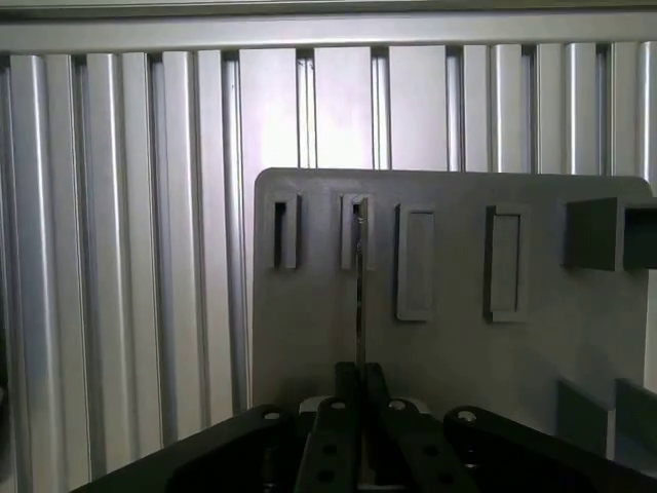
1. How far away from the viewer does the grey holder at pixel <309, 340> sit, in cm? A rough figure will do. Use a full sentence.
Relative to the camera, the grey holder at pixel <309, 340> sits at a depth of 21 centimetres.
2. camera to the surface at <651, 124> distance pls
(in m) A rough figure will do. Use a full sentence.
Looking through the camera, the surface at <651, 124> is about 0.22 metres away.
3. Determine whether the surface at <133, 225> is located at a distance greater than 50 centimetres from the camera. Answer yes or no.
No.
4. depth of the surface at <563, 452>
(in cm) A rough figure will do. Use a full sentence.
The surface at <563, 452> appears at a camera distance of 8 centimetres.
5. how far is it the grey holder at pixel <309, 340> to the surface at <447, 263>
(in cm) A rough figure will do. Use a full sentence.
The distance separating the grey holder at pixel <309, 340> and the surface at <447, 263> is roughly 8 centimetres.
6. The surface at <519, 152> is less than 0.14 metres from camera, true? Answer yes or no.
No.
